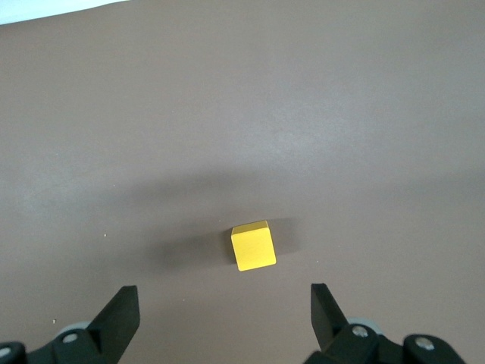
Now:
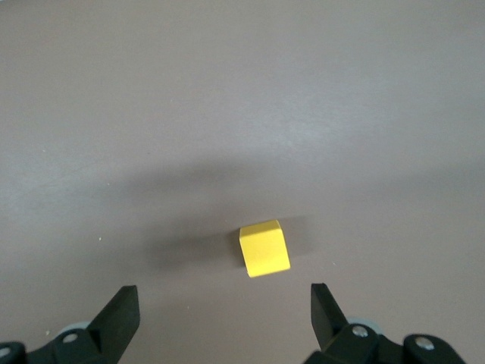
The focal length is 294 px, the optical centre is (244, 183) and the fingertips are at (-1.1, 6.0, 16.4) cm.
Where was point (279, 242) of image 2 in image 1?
[266, 240]
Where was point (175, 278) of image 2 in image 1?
[172, 274]
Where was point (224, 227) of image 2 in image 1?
[218, 227]
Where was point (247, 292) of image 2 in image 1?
[238, 286]
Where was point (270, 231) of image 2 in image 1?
[259, 230]
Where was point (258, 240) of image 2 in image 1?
[248, 238]
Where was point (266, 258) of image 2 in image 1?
[255, 254]
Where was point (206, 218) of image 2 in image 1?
[202, 218]
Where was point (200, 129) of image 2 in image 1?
[197, 138]
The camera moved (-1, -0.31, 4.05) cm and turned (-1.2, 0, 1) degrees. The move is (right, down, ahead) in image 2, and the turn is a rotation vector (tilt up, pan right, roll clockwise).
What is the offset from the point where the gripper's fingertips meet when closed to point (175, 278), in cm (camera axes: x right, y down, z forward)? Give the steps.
Same point in image 1: (172, 274)
Lens distortion: small
With the camera's turn undone = (172, 274) rotated by (1.2, 0, -1) degrees = (174, 269)
Shift in y = 269 - 278 = -9 px, too small to triangulate
Estimated depth ~ 39.4 cm
Right of the camera ~ -9.3 cm
Down from the camera ~ 12.9 cm
Offset = (right, down, depth) - fingertips = (-9.3, 12.9, 39.4) - (-1.1, 6.0, 16.4) = (-8.2, 6.9, 23.0) cm
Would closing now pinch that exact spot? no
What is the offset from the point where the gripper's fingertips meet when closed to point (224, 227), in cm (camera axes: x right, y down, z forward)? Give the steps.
Same point in image 1: (218, 227)
Lens distortion: small
With the camera's turn undone = (218, 227) rotated by (1.2, 0, -1) degrees = (219, 221)
Shift in y = 221 - 227 = -6 px, too small to triangulate
Estimated depth ~ 38.6 cm
Right of the camera = (x - centre x) * depth / focal length = (224 - 244) * 38.6 / 294 = -2.6 cm
Down from the camera = (y - centre y) * depth / focal length = (227 - 183) * 38.6 / 294 = 5.8 cm
Offset = (right, down, depth) - fingertips = (-2.6, 5.8, 38.6) - (-1.1, 6.0, 16.4) = (-1.5, -0.2, 22.2) cm
Would closing now pinch that exact spot? no
